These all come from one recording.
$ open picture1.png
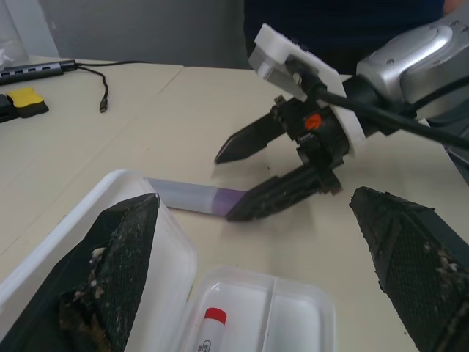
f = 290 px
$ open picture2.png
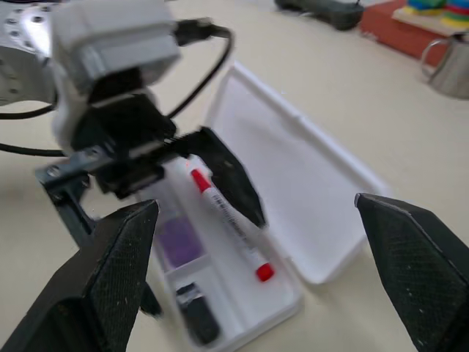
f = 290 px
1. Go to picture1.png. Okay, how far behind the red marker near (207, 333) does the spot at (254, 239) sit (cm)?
about 5.2 cm
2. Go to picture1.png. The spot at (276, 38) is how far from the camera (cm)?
about 16.7 cm
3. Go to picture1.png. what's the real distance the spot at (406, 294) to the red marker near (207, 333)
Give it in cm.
about 13.3 cm
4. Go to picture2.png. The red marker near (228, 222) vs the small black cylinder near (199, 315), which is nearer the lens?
the small black cylinder
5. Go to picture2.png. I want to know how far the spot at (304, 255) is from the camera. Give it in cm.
about 21.6 cm
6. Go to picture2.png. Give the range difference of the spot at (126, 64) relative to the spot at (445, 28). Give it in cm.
about -34.9 cm
